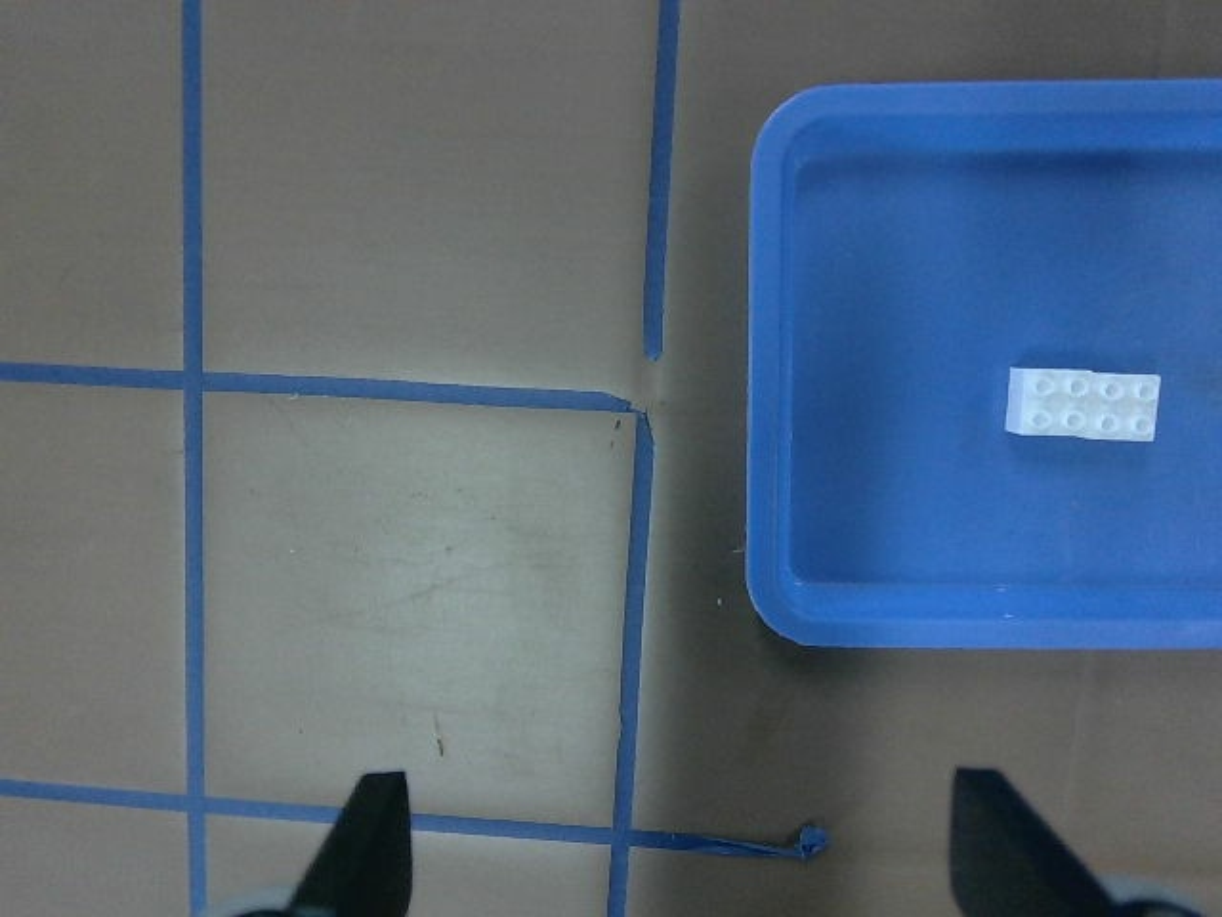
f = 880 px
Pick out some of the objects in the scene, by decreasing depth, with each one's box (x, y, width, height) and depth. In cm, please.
blue plastic tray: [748, 80, 474, 568], 44.1 cm
white toy brick: [1004, 367, 157, 74], 42.8 cm

